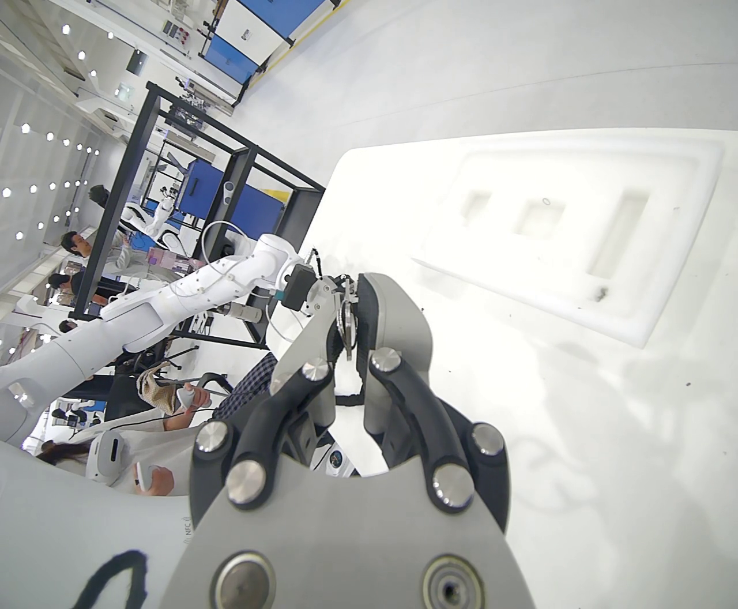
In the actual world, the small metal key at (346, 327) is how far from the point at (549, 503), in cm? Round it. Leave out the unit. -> 34
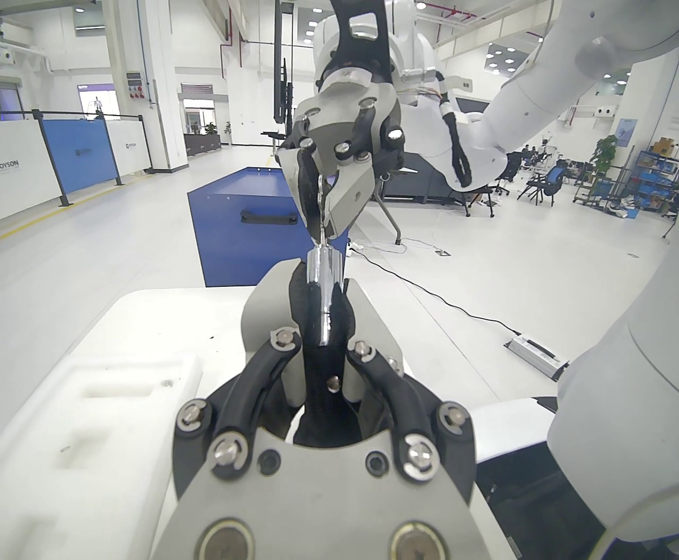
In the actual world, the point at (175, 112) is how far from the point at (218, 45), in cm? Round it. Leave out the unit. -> 218
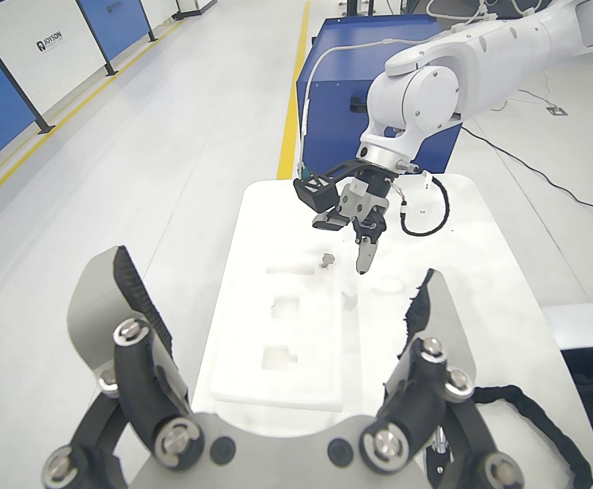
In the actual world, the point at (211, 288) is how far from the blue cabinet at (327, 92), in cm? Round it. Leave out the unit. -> 95
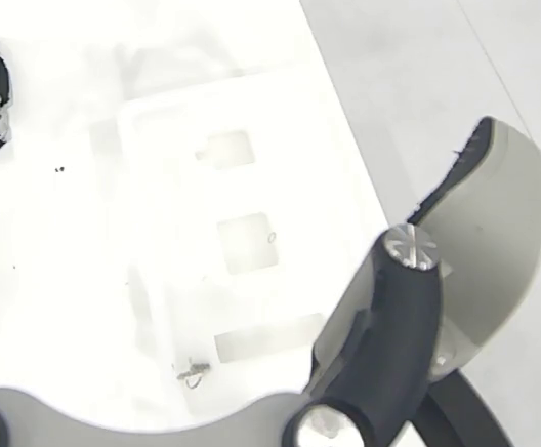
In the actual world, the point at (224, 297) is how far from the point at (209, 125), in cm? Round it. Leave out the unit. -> 16
